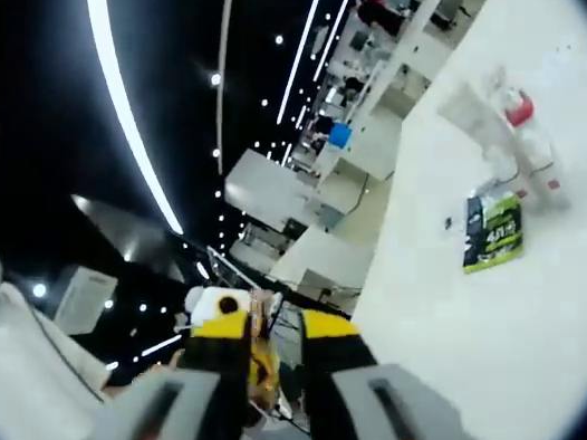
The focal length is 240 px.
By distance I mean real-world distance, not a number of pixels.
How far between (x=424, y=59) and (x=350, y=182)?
2.504 metres

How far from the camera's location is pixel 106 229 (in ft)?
1.957

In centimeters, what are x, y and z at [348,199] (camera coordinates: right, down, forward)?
(91.2, -33.4, 377.4)

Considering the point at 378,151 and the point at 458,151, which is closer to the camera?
the point at 458,151

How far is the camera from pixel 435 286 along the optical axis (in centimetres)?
32.8

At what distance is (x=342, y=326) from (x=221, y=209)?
544.2 centimetres

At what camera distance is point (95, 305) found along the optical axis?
191.2cm

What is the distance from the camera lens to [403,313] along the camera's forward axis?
0.373 m

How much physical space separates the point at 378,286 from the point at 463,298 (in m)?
0.272

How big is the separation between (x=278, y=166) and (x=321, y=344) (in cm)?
498.4

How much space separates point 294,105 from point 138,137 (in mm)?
4450

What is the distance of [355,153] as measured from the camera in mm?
2815

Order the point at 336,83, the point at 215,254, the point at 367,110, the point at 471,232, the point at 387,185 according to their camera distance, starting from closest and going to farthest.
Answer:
the point at 471,232
the point at 215,254
the point at 367,110
the point at 387,185
the point at 336,83

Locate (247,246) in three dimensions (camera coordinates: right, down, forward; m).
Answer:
(-1.063, 0.610, 5.309)

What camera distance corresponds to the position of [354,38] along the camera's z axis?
4.125 m

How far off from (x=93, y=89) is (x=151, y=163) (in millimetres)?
1076

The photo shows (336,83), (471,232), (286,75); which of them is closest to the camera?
(471,232)

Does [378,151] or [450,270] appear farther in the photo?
[378,151]

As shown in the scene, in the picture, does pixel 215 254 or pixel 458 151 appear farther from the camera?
pixel 215 254

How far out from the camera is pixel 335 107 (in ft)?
17.354

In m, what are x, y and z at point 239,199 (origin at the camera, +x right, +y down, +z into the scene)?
(-1.159, -0.442, 4.917)

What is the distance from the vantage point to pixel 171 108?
2.310 metres

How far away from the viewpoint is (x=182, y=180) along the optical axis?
345.0cm
